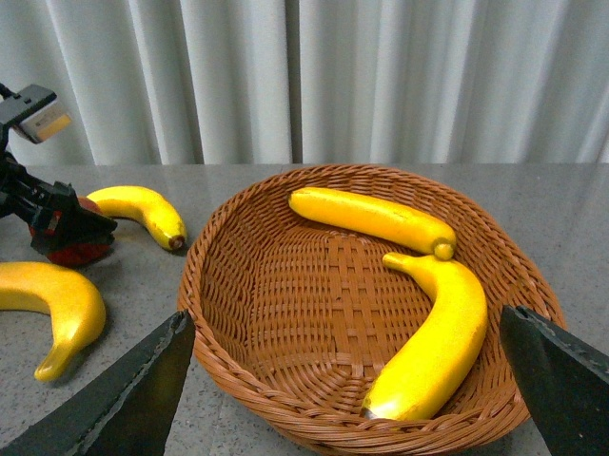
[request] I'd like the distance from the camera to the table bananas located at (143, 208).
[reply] 44.1 centimeters
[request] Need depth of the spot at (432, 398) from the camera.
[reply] 20.8 centimeters
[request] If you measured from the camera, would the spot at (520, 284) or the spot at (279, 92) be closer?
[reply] the spot at (520, 284)
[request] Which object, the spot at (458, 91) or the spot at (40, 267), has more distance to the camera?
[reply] the spot at (458, 91)
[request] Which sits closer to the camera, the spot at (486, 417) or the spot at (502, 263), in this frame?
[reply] the spot at (486, 417)
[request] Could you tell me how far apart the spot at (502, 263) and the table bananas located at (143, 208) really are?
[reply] 37.7 centimeters
